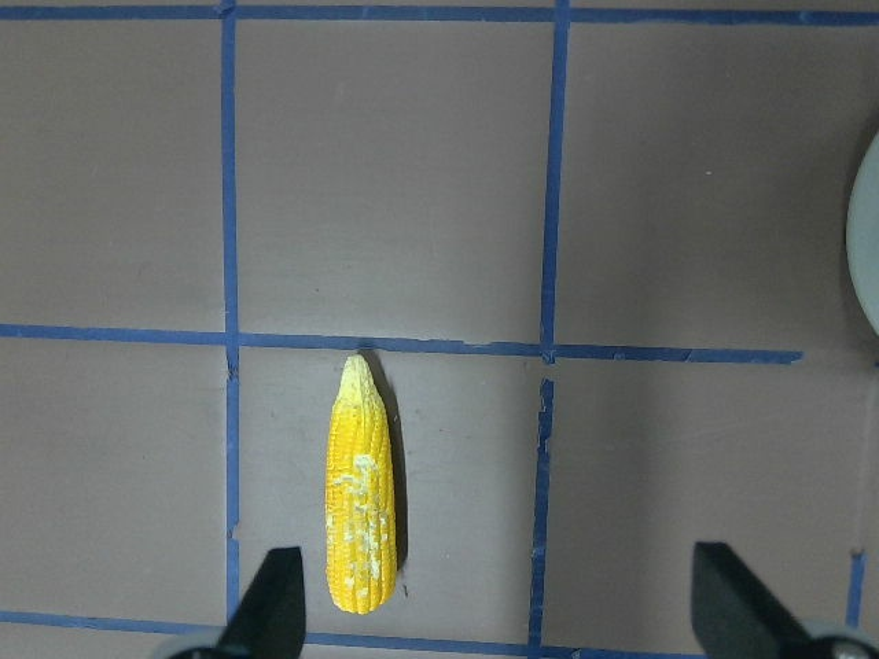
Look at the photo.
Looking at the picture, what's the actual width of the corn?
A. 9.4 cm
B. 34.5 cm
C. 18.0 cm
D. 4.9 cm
D
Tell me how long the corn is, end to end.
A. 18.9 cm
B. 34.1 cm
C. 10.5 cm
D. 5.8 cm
A
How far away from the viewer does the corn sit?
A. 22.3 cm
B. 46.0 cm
B
